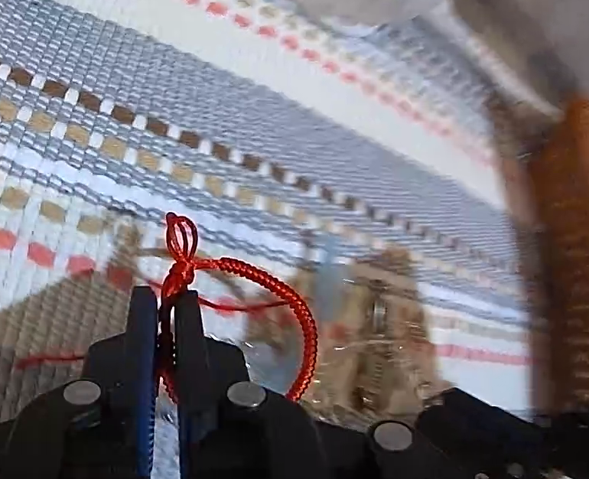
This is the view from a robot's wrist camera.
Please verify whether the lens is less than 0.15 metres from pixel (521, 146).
No
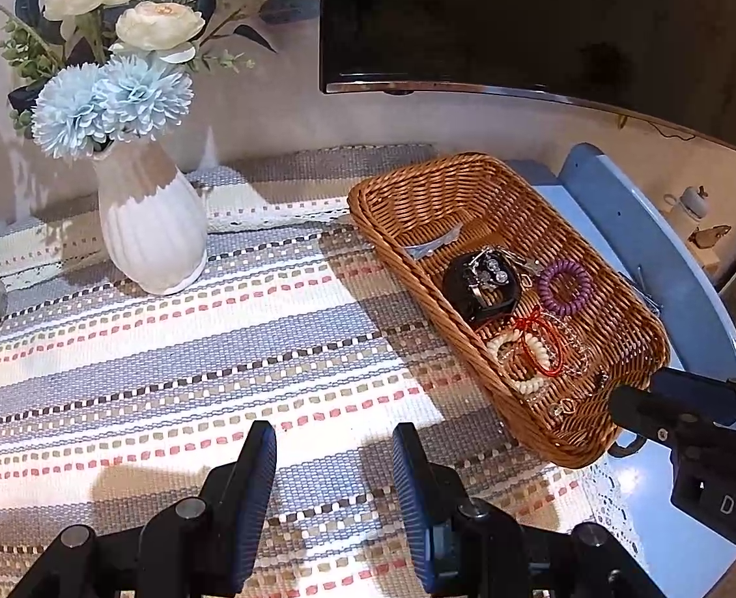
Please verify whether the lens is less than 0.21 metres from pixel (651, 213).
No
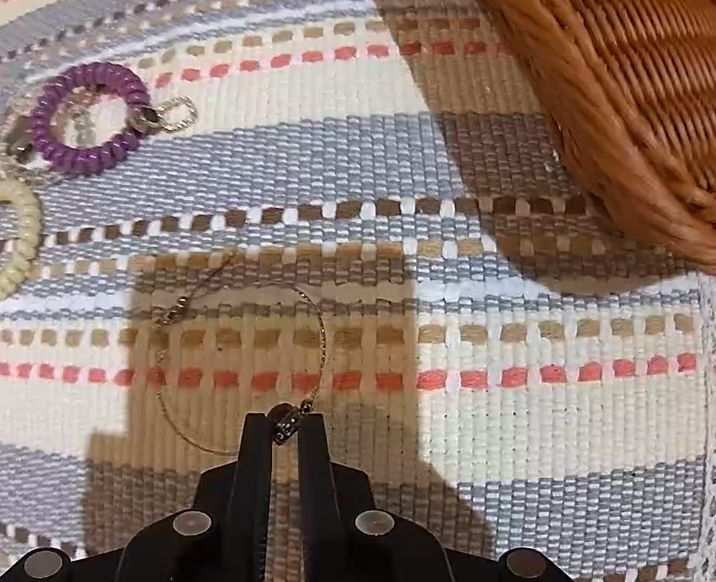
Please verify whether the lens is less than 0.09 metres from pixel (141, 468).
No
